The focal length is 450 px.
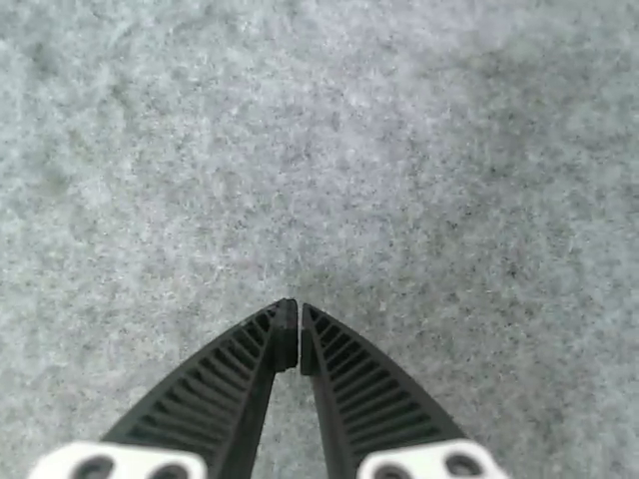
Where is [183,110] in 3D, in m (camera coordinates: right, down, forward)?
(-0.047, -0.042, 0.146)

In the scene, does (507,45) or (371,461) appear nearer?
(371,461)

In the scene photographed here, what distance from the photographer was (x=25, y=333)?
138 millimetres

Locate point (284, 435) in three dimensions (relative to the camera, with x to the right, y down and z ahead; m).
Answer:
(-0.014, 0.059, 0.135)

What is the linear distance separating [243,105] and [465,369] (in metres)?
0.109

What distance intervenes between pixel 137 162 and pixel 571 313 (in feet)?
0.473

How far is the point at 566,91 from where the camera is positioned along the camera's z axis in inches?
5.77

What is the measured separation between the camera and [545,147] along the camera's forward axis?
5.69 inches

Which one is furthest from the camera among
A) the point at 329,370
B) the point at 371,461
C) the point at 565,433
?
the point at 565,433

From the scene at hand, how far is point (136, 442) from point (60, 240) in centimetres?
8.9

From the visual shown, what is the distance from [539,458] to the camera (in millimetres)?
135

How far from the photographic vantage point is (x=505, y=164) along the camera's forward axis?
0.473 feet

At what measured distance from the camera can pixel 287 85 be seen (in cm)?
14.7

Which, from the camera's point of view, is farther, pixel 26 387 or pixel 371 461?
pixel 26 387

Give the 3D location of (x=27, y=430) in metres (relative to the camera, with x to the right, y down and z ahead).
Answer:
(-0.091, 0.058, 0.135)

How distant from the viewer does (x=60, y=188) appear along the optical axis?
14.3cm

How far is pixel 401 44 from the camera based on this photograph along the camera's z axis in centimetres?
14.8

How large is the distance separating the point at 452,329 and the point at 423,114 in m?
0.069

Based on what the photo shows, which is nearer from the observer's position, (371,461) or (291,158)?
(371,461)

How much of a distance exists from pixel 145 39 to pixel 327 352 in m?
0.118

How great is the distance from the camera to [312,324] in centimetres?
11.8

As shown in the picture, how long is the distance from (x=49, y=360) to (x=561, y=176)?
16.9cm

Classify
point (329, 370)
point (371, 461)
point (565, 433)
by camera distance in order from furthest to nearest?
1. point (565, 433)
2. point (329, 370)
3. point (371, 461)
